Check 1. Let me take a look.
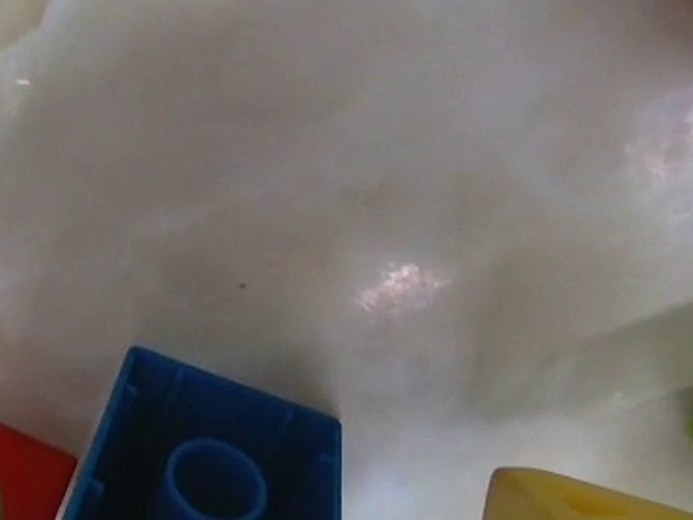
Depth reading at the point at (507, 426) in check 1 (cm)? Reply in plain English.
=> It's roughly 10.9 centimeters from the lens.
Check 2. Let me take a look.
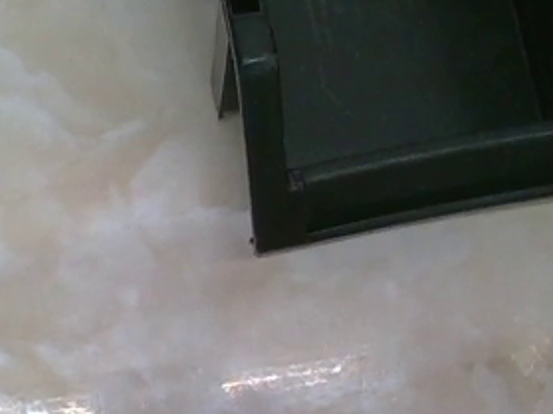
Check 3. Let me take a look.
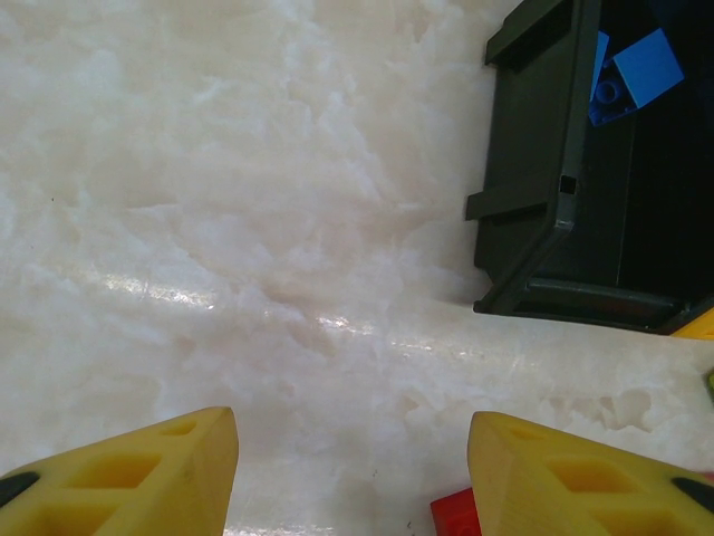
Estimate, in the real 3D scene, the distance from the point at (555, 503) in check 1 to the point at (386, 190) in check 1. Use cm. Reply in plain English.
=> Roughly 3.8 centimeters in a straight line.
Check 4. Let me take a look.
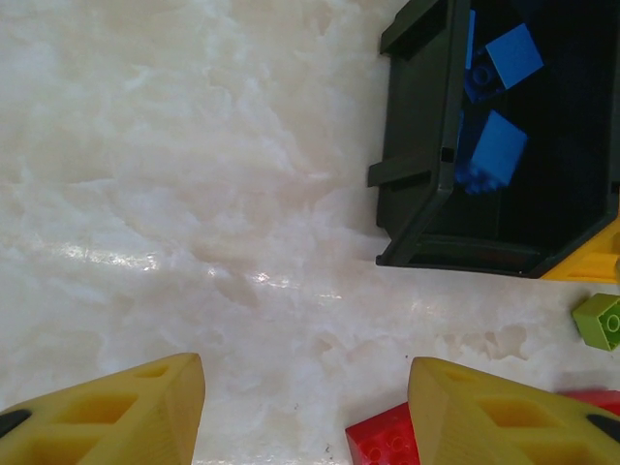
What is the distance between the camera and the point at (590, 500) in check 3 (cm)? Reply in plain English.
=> Close to 5.8 centimeters.
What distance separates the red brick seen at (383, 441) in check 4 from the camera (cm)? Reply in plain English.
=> About 23.5 centimeters from the camera.
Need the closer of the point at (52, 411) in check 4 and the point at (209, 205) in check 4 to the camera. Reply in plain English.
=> The point at (52, 411) in check 4, I think.
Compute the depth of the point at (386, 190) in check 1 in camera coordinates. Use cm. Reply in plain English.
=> It's 9.0 centimeters away.
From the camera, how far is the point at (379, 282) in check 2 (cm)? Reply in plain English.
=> Estimated at 26.2 centimeters.
